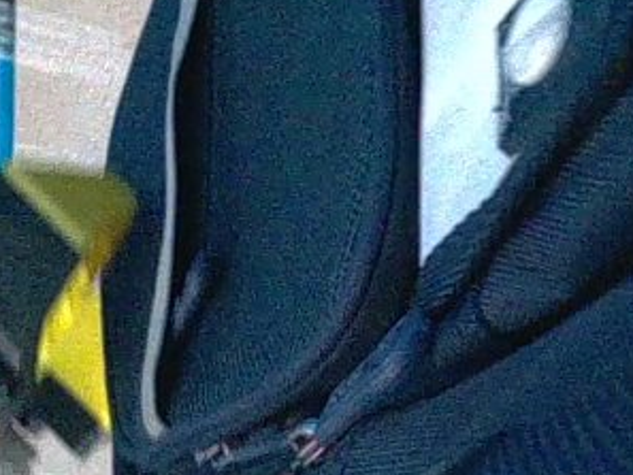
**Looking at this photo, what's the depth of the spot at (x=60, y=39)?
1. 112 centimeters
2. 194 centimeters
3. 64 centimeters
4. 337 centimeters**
3

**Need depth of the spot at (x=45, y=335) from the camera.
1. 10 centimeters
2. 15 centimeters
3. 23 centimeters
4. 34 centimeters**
3

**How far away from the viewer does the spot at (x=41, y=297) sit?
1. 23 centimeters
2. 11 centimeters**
1

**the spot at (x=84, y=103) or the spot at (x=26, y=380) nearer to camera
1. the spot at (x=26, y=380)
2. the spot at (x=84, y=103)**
1

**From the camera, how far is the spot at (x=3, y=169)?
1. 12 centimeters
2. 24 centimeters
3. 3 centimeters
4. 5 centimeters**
2

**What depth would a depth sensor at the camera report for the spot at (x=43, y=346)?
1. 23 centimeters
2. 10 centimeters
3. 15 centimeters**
1

